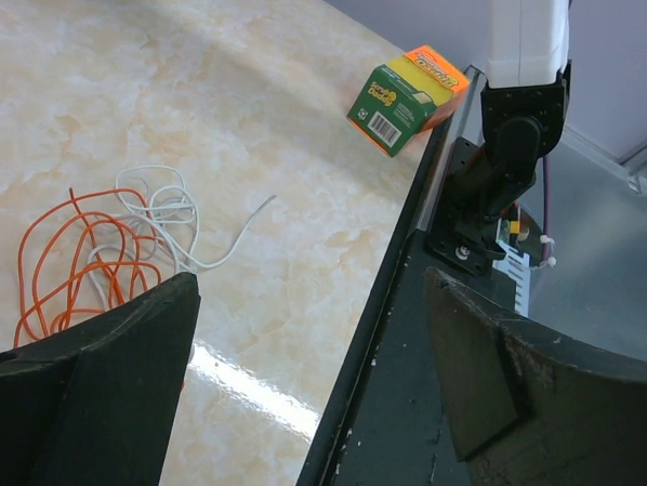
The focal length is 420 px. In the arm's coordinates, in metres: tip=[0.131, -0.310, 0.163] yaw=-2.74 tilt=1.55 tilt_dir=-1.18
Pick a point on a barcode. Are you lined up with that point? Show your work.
Barcode: pixel (383, 129)
Spot straight below the gripper: (225, 400)
Offset right in the picture ~ 0.127 m
Offset up in the picture ~ 0.282 m
Picture right, in the arm's axes = (cos(yaw), sin(yaw)) = (cos(-2.74), sin(-2.74)) = (-0.920, -0.391)
Picture up, in the arm's axes = (-sin(yaw), cos(yaw)) = (0.391, -0.920)
Move = offset right * picture right + offset up * picture up = 0.127 * (-0.920, -0.391) + 0.282 * (0.391, -0.920) = (-0.007, -0.309) m
Goal = tip + move = (0.131, -0.310) + (-0.007, -0.309) = (0.124, -0.619) m
Length of the move = sqrt((-0.007)**2 + (-0.309)**2) = 0.309 m
Lined up (within 0.02 m)? 0.309 >= 0.02, so no
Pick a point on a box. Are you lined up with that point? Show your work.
Box: pixel (412, 93)
Spot straight below the gripper: (225, 400)
Offset right in the picture ~ 0.136 m
Offset up in the picture ~ 0.287 m
Picture right, in the arm's axes = (cos(yaw), sin(yaw)) = (cos(-2.74), sin(-2.74)) = (-0.920, -0.391)
Picture up, in the arm's axes = (-sin(yaw), cos(yaw)) = (0.391, -0.920)
Move = offset right * picture right + offset up * picture up = 0.136 * (-0.920, -0.391) + 0.287 * (0.391, -0.920) = (-0.013, -0.317) m
Goal = tip + move = (0.131, -0.310) + (-0.013, -0.317) = (0.118, -0.627) m
Length of the move = sqrt((-0.013)**2 + (-0.317)**2) = 0.317 m
Lined up (within 0.02 m)? 0.317 >= 0.02, so no
